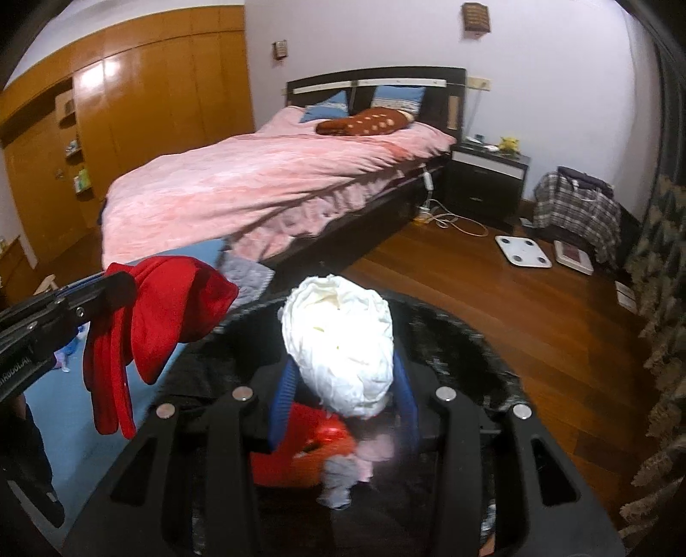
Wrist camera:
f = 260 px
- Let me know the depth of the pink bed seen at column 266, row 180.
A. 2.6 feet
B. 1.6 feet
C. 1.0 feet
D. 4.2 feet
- A.
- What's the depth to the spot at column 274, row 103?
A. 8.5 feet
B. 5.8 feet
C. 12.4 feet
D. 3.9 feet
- A.
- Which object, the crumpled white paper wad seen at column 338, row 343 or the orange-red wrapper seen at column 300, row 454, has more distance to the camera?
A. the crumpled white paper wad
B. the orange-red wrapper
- B.
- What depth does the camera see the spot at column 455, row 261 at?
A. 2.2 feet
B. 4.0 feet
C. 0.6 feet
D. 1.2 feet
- B.
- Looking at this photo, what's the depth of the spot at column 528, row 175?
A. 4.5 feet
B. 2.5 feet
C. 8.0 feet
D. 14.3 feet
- A.
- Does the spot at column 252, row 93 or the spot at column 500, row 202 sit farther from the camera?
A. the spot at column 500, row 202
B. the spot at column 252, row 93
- B.
